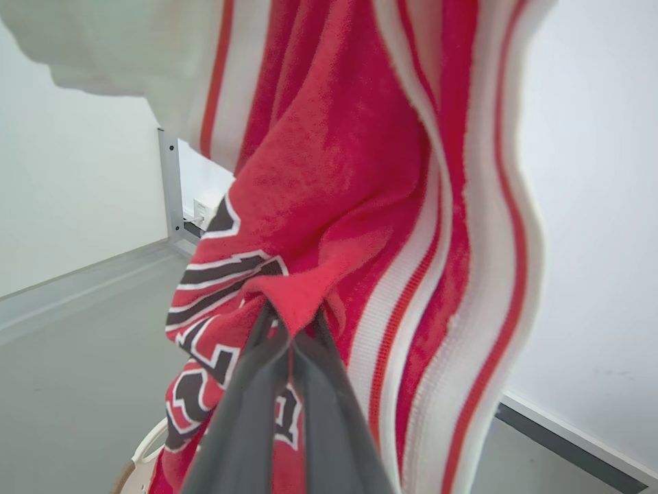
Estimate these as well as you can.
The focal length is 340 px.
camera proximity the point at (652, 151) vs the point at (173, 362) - The point at (652, 151).
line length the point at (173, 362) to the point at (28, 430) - 10.4 inches.
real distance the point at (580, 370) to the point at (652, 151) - 13.9 inches.
